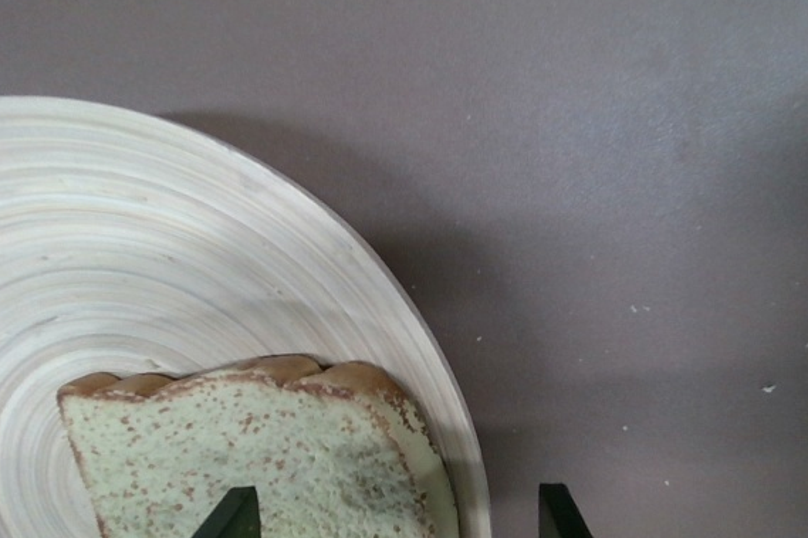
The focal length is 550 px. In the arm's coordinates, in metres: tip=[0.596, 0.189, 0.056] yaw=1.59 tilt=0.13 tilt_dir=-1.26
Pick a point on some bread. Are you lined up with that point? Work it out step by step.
Bread: pixel (332, 445)
Spot straight below the gripper: (404, 486)
Error right in the picture ≈ -0.023 m
Error up in the picture ≈ 0.012 m
Picture right, in the arm's axes = (cos(yaw), sin(yaw)) = (cos(1.59), sin(1.59)) = (-0.019, 1.000)
Picture up, in the arm's axes = (-sin(yaw), cos(yaw)) = (-1.000, -0.019)
Move = error right × picture right + error up × picture up = -0.023 × (-0.019, 1.000) + 0.012 × (-1.000, -0.019) = (-0.012, -0.023) m
New position = tip + move = (0.596, 0.189) + (-0.012, -0.023) = (0.584, 0.166) m
Distance to move = √((-0.012)² + (-0.023)²) = 0.026 m
Lined up (within 0.02 m)? 0.026 ≥ 0.02, so no
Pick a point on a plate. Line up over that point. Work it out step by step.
Plate: pixel (142, 249)
Spot straight below the gripper: (404, 486)
Error right in the picture ≈ -0.102 m
Error up in the picture ≈ 0.074 m
Picture right, in the arm's axes = (cos(yaw), sin(yaw)) = (cos(1.59), sin(1.59)) = (-0.019, 1.000)
Picture up, in the arm's axes = (-sin(yaw), cos(yaw)) = (-1.000, -0.019)
Move = error right × picture right + error up × picture up = -0.102 × (-0.019, 1.000) + 0.074 × (-1.000, -0.019) = (-0.072, -0.103) m
New position = tip + move = (0.596, 0.189) + (-0.072, -0.103) = (0.524, 0.086) m
Distance to move = √((-0.072)² + (-0.103)²) = 0.126 m
Lined up before moving (within 0.02 m)? 0.126 ≥ 0.02, so no
